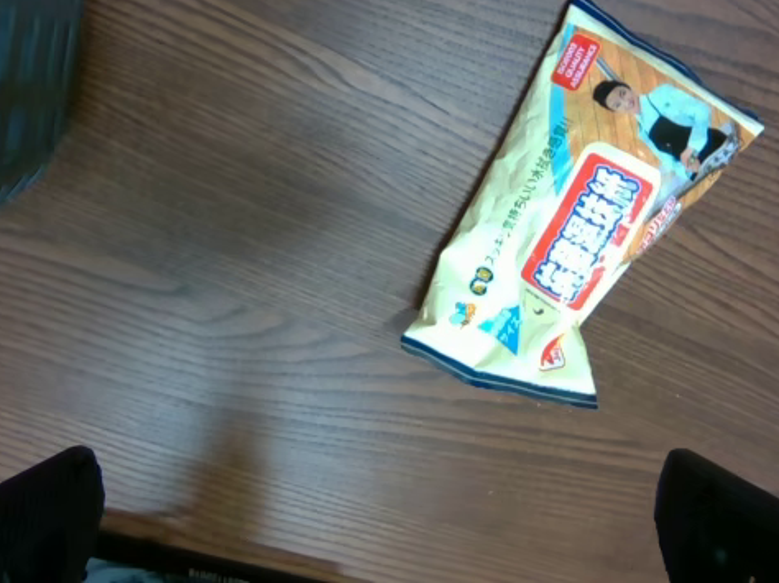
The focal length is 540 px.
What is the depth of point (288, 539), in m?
0.41
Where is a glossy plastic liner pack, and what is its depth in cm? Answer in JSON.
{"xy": [623, 140], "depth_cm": 30.2}
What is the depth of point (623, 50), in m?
0.31
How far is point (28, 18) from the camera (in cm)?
20.1
